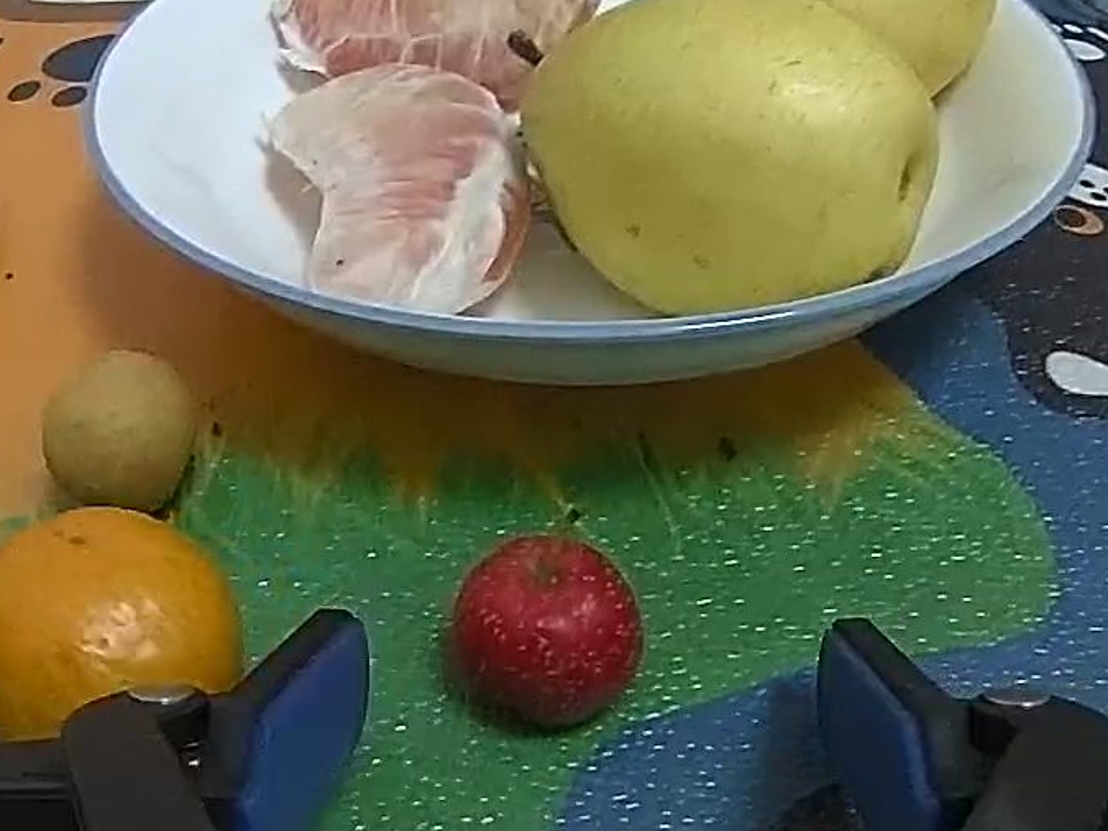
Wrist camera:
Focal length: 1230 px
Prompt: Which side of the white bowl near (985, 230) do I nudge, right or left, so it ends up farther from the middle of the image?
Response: left

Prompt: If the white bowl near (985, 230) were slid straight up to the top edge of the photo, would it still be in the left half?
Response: no

